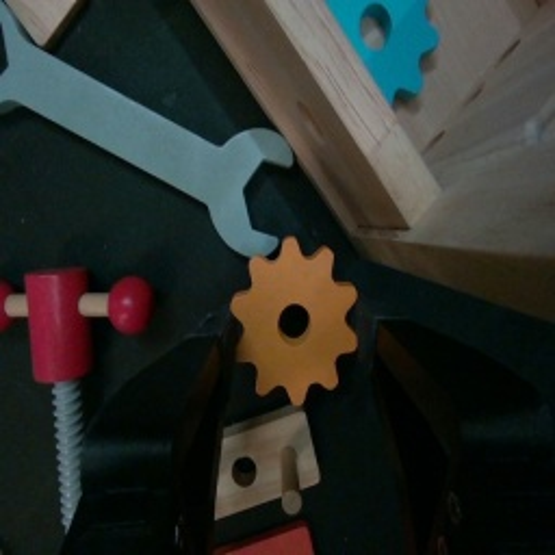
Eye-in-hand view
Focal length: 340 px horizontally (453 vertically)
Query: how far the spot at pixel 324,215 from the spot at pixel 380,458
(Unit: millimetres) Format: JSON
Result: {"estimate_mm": 99}
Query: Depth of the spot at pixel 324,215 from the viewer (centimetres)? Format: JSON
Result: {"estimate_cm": 16.4}
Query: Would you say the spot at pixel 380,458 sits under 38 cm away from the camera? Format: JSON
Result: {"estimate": true}
